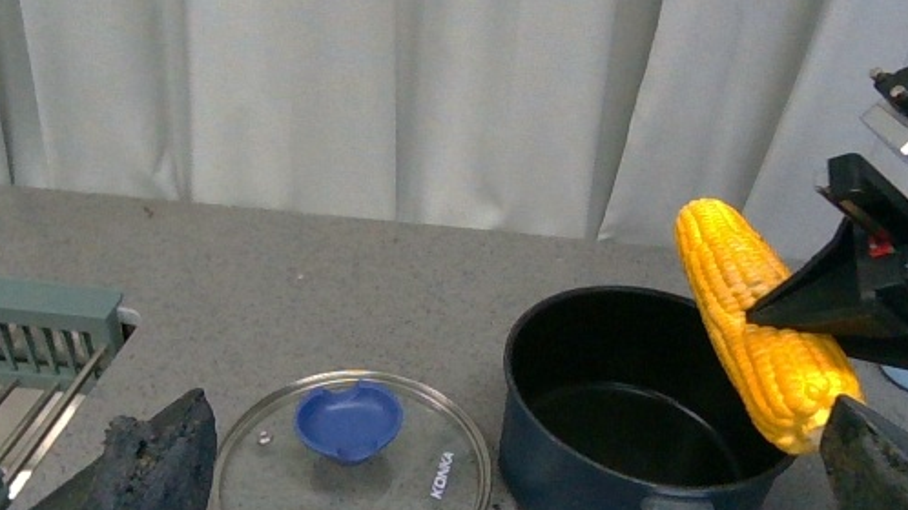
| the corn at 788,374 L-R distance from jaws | Right by 13.5 cm |
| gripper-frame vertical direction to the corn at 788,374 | Down |
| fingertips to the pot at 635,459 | 39.7 cm |
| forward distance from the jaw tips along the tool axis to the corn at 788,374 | 16.8 cm |
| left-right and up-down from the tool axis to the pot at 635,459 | Right by 11.3 cm, down by 26.6 cm |
